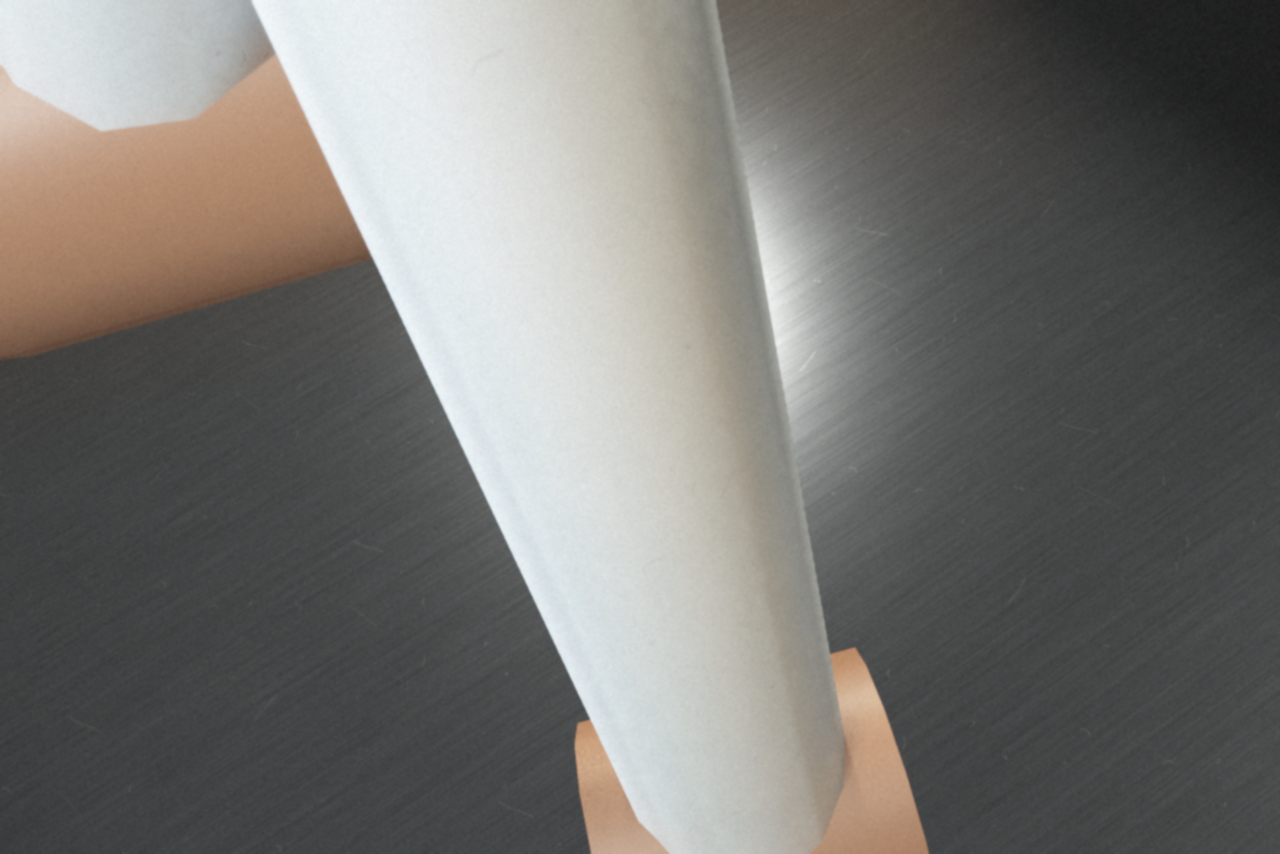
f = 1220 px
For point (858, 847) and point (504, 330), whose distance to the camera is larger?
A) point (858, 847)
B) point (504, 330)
A) point (858, 847)
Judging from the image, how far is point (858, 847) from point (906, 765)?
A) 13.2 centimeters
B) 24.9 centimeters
B) 24.9 centimeters
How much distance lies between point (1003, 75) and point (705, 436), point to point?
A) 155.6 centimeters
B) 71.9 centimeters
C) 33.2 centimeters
B) 71.9 centimeters
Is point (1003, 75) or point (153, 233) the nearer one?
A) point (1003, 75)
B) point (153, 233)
B) point (153, 233)
